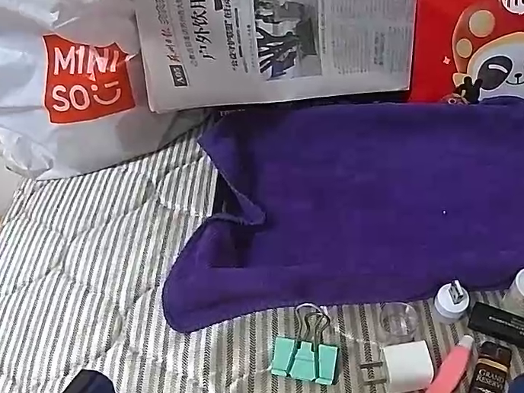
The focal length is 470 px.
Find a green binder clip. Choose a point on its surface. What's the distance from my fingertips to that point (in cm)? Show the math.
Where the fingertips would meet: at (311, 362), depth ≈ 13.1 cm
Green binder clip: at (305, 356), depth ≈ 29.8 cm
Forward = object depth − fingertip depth = 29.8 − 13.1 = 16.7 cm
Right of the fingertips ≈ -0.4 cm
Down from the fingertips ≈ 4.1 cm
Straight-line distance = √(forward² + right² + down²) = √(16.7² + (-0.4)² + 4.1²) = 17.2 cm
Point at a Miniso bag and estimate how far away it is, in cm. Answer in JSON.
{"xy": [63, 88], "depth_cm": 36.2}
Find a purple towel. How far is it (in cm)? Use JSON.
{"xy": [356, 202], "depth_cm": 40.7}
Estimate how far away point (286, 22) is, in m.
0.405
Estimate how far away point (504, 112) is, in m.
0.452
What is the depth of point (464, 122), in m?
0.458
